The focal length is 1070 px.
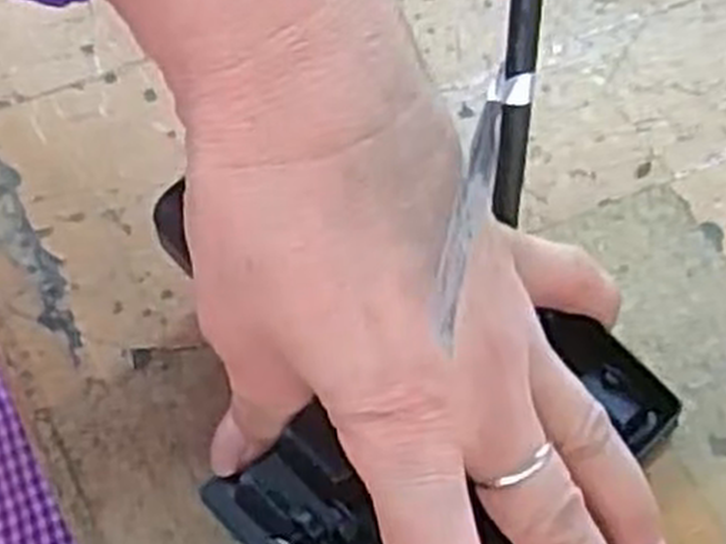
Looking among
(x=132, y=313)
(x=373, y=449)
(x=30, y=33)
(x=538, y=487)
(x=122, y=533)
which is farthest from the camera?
(x=30, y=33)

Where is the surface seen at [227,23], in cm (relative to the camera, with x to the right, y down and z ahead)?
(-2.5, -4.5, 19.8)

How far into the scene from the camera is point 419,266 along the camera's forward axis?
217mm

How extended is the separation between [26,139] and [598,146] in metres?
0.179

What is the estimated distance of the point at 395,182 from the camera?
0.704 ft

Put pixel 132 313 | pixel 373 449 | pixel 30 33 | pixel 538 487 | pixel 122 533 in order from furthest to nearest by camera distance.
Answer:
1. pixel 30 33
2. pixel 132 313
3. pixel 122 533
4. pixel 538 487
5. pixel 373 449

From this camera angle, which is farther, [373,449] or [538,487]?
[538,487]

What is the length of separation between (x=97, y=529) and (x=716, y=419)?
17.2 cm

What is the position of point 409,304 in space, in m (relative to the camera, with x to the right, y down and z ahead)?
(0.009, 0.007, 0.215)

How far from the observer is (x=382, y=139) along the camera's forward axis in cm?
21.3

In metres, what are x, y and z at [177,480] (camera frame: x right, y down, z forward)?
(-0.049, 0.056, 0.280)

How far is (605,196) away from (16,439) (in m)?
0.358

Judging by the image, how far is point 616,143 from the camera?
13.82 inches

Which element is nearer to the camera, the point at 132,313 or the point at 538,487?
the point at 538,487

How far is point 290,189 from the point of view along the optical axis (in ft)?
0.675

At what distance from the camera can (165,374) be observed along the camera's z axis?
0.293m

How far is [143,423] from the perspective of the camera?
0.287 m

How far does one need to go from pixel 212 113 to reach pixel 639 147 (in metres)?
0.187

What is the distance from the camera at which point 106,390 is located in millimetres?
288

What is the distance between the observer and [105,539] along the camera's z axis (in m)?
0.269

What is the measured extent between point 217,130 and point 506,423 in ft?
0.292

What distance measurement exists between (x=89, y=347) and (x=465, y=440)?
0.392ft

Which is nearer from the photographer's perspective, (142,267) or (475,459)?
(475,459)
